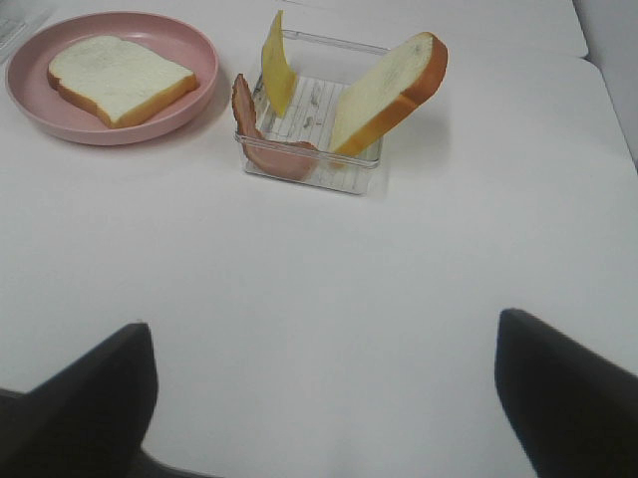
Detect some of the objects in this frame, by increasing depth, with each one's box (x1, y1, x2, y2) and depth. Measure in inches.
- white bread slice: [329, 32, 448, 155], 16.8 in
- brown bacon strip: [231, 74, 317, 180], 18.3 in
- pink plate: [6, 12, 218, 145], 19.7 in
- white bread slice: [48, 35, 197, 128], 19.8 in
- yellow cheese slice: [261, 10, 297, 117], 21.0 in
- clear plastic container: [235, 30, 388, 194], 22.7 in

